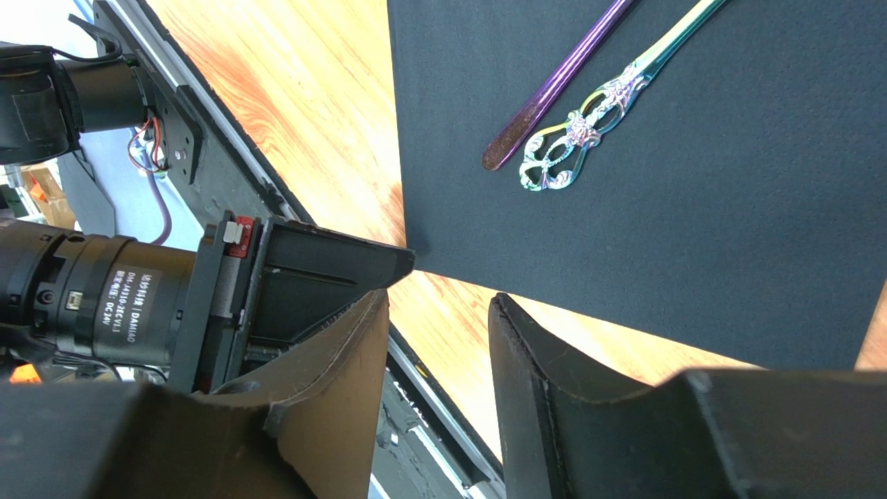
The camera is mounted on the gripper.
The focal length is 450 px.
gripper approach distance the fork at (557, 82) (centimetres)	8.3
the napkin at (677, 229) distance (gripper tips) (centimetres)	9.7
lateral correction for the fork at (557, 82)	right
